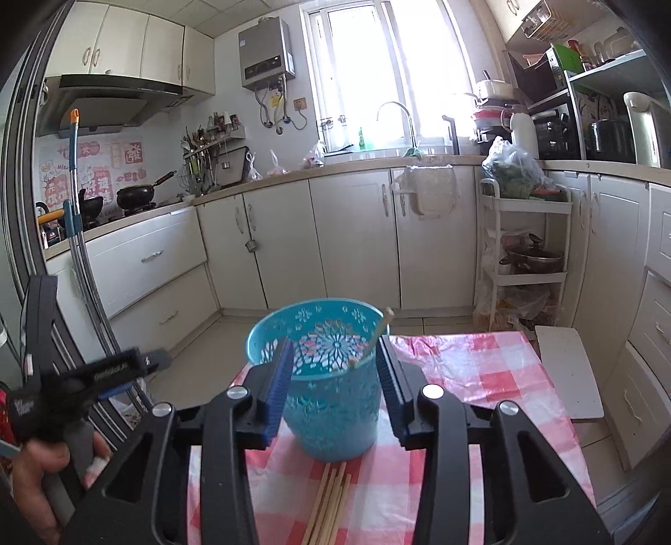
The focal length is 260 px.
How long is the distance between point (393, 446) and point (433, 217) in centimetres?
97.1

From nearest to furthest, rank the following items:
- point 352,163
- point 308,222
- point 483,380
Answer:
point 483,380, point 352,163, point 308,222

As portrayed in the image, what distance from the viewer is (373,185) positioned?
1.053 m

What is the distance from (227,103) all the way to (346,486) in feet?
7.176

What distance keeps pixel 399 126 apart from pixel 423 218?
0.826 metres

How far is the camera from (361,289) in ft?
4.145

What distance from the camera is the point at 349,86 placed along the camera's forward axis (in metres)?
1.388

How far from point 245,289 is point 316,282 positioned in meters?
0.451

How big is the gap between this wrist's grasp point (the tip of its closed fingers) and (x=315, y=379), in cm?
6.0

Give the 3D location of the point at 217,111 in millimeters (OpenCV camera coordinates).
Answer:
(-917, -1313, 1527)

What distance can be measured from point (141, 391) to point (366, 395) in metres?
0.645

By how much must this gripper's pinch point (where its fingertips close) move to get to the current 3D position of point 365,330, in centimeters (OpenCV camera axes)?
(3.2, 1.7, 14.3)

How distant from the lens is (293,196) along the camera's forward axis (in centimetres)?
116.1

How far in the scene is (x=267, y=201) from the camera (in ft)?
3.930

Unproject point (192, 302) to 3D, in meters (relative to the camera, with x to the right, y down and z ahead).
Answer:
(-0.822, 0.123, 1.319)

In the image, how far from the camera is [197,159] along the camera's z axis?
1588 millimetres

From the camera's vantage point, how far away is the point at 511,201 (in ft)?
2.285

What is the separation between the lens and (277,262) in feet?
4.313

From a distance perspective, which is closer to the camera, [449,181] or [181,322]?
[449,181]

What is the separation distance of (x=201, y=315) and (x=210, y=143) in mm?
1217

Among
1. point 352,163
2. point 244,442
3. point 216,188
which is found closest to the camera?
point 244,442

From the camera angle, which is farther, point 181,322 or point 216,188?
point 216,188

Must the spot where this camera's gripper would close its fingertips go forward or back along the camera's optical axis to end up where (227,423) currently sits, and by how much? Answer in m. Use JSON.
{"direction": "back", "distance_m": 0.066}

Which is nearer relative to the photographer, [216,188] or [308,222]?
[308,222]

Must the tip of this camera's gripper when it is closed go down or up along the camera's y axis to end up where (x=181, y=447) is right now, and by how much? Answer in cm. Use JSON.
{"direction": "down", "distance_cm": 2.0}

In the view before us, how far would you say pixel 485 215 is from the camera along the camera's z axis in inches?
35.60

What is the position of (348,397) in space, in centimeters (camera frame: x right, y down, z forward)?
(1.0, 9.4, 19.3)
